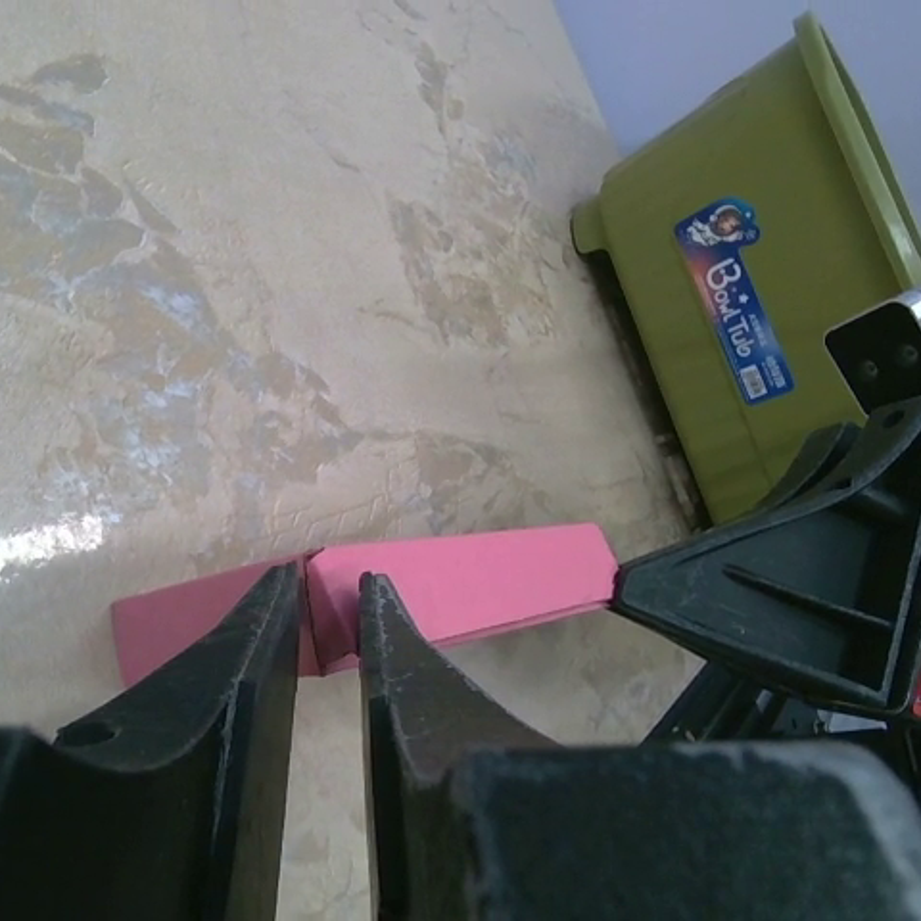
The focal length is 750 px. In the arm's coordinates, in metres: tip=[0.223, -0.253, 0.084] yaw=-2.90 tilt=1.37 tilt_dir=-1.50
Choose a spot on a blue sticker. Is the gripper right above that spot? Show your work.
Blue sticker: pixel (712, 235)
Going straight down, the gripper lands at: (327, 590)
Offset right in the image ≈ 0.286 m
Offset up in the image ≈ 0.279 m
Image right, in the arm's axes = (cos(yaw), sin(yaw)) = (cos(-2.90), sin(-2.90)) = (-0.971, -0.239)
Image up, in the arm's axes = (-sin(yaw), cos(yaw)) = (0.239, -0.971)
Move = offset right × image right + offset up × image up = 0.286 × (-0.971, -0.239) + 0.279 × (0.239, -0.971) = (-0.211, -0.339) m
Goal = tip + move = (0.223, -0.253) + (-0.211, -0.339) = (0.012, -0.592) m
Length of the move = √((-0.211)² + (-0.339)²) = 0.399 m
Lined up (within 0.02 m)? 0.399 ≥ 0.02, so no
